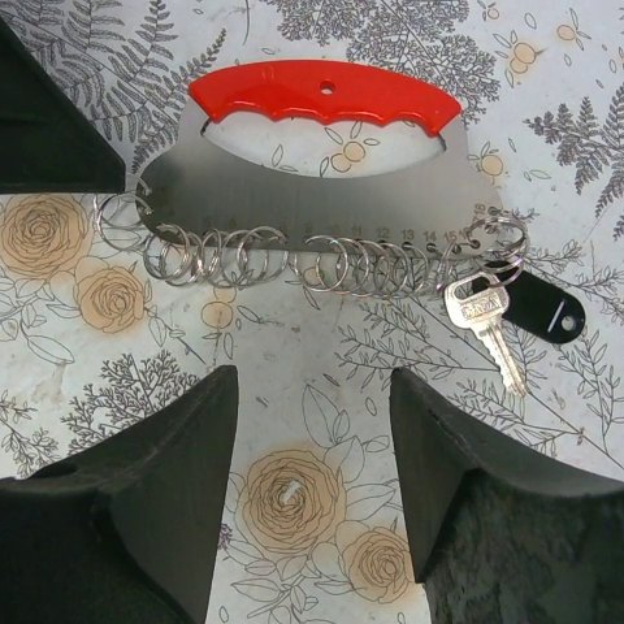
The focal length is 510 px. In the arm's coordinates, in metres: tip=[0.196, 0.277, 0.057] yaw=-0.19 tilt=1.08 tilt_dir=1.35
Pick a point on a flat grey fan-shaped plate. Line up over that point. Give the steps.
Flat grey fan-shaped plate: at (324, 195)
Spot straight below the gripper: (309, 392)
Offset right in the picture ≈ 0.007 m
Offset up in the picture ≈ 0.082 m
Picture right, in the arm's axes = (cos(yaw), sin(yaw)) = (cos(-0.19), sin(-0.19)) = (0.982, -0.189)
Picture up, in the arm's axes = (-sin(yaw), cos(yaw)) = (0.189, 0.982)
Move = offset right * picture right + offset up * picture up = 0.007 * (0.982, -0.189) + 0.082 * (0.189, 0.982) = (0.022, 0.079) m
Goal = tip + move = (0.196, 0.277) + (0.022, 0.079) = (0.218, 0.356) m
Length of the move = sqrt(0.022^2 + 0.079^2) = 0.082 m
Lined up to begin with (within 0.02 m)? 0.082 >= 0.02, so no
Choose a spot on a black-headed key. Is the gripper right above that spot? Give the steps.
Black-headed key: at (538, 316)
Spot straight below the gripper: (309, 392)
Offset right in the picture ≈ 0.094 m
Offset up in the picture ≈ 0.030 m
Picture right, in the arm's axes = (cos(yaw), sin(yaw)) = (cos(-0.19), sin(-0.19)) = (0.982, -0.189)
Picture up, in the arm's axes = (-sin(yaw), cos(yaw)) = (0.189, 0.982)
Move = offset right * picture right + offset up * picture up = 0.094 * (0.982, -0.189) + 0.030 * (0.189, 0.982) = (0.098, 0.012) m
Goal = tip + move = (0.196, 0.277) + (0.098, 0.012) = (0.294, 0.289) m
Length of the move = sqrt(0.098^2 + 0.012^2) = 0.099 m
Lined up (within 0.02 m)? 0.099 >= 0.02, so no
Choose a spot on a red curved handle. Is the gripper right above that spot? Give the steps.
Red curved handle: at (324, 98)
Spot straight below the gripper: (309, 392)
Offset right in the picture ≈ 0.007 m
Offset up in the picture ≈ 0.124 m
Picture right, in the arm's axes = (cos(yaw), sin(yaw)) = (cos(-0.19), sin(-0.19)) = (0.982, -0.189)
Picture up, in the arm's axes = (-sin(yaw), cos(yaw)) = (0.189, 0.982)
Move = offset right * picture right + offset up * picture up = 0.007 * (0.982, -0.189) + 0.124 * (0.189, 0.982) = (0.030, 0.120) m
Goal = tip + move = (0.196, 0.277) + (0.030, 0.120) = (0.226, 0.397) m
Length of the move = sqrt(0.030^2 + 0.120^2) = 0.124 m
Lined up (within 0.02 m)? 0.124 >= 0.02, so no
